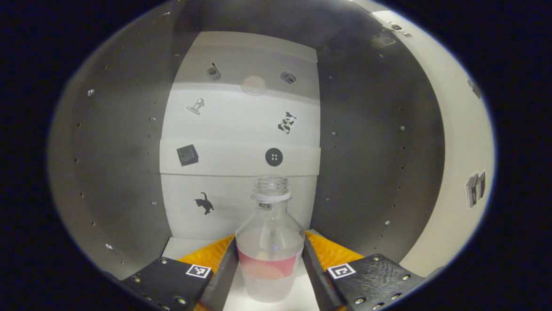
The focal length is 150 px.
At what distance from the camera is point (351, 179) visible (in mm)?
269

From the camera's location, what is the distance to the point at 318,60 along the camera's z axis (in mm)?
363

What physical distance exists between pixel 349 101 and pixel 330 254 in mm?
309

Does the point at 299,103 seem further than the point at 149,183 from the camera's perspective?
Yes

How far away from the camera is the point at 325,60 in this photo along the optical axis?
334mm

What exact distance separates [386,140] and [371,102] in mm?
86

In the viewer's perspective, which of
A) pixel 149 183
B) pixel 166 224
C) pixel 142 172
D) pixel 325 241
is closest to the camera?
pixel 325 241

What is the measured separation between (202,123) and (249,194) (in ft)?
0.65

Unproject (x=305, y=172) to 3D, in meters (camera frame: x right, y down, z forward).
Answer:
(0.072, 0.047, 0.360)

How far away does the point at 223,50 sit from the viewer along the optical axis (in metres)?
0.28

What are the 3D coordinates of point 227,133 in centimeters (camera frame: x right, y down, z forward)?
(-9.9, -5.3, 29.6)

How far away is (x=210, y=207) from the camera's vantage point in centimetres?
28.1

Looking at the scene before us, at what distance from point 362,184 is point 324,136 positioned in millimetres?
170

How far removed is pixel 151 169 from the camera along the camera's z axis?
0.20m

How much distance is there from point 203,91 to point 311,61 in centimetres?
33.7

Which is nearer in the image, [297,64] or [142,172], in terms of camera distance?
[142,172]

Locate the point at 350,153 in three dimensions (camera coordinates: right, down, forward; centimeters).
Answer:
(15.2, -0.6, 27.7)

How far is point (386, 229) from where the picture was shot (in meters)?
0.17

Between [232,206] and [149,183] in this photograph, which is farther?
[232,206]

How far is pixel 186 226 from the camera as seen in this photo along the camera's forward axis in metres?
0.26

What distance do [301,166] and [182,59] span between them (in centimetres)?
43.2

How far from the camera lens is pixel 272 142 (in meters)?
0.33

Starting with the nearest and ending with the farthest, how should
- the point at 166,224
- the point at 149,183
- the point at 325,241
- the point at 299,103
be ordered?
the point at 325,241 → the point at 149,183 → the point at 166,224 → the point at 299,103
